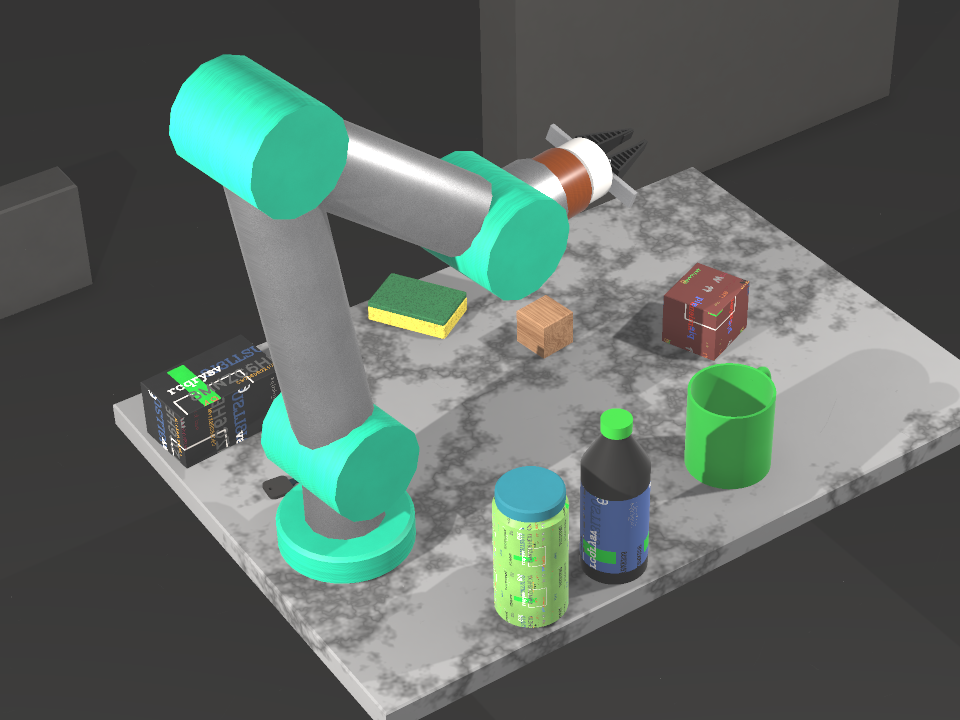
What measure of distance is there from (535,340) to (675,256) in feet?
0.792

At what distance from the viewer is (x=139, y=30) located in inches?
189.35

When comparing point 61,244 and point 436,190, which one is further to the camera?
point 61,244

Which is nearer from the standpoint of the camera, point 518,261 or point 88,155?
point 518,261

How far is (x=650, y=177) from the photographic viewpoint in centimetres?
426.5

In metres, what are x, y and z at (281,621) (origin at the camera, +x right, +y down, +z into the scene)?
(-0.296, 0.390, 3.428)

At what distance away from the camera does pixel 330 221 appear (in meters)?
4.246

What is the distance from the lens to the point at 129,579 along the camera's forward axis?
11.501 feet

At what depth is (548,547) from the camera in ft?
6.883

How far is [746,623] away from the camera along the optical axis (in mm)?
3404

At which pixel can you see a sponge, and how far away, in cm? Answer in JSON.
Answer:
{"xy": [417, 305], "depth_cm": 252.4}

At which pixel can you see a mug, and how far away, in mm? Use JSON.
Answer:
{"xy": [730, 425], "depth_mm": 2261}

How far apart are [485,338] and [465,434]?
164 millimetres

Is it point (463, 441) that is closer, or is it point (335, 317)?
point (335, 317)

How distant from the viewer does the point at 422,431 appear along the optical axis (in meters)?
2.394

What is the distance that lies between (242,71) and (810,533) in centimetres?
185.8

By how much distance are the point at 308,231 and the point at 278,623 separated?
5.086 feet

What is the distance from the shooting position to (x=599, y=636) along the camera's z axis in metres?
3.390

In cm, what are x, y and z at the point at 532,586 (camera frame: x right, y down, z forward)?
(4.9, 20.9, 212.3)
